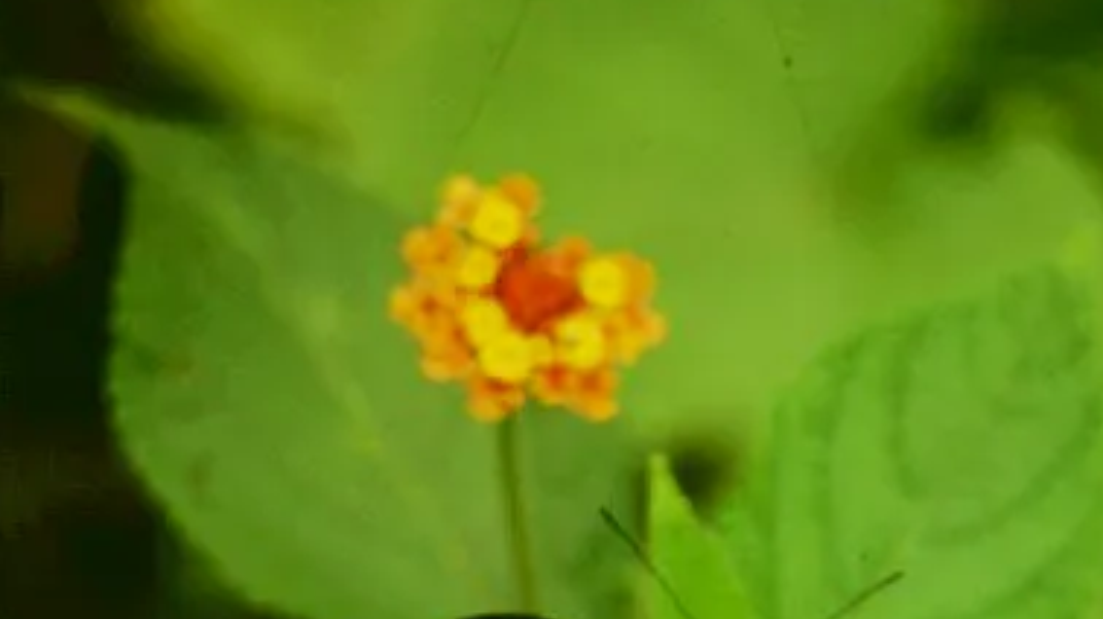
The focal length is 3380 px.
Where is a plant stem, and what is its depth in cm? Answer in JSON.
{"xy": [515, 503], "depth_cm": 36.0}
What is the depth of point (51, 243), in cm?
41.0
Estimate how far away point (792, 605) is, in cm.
36.0
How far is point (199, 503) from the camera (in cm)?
36.6
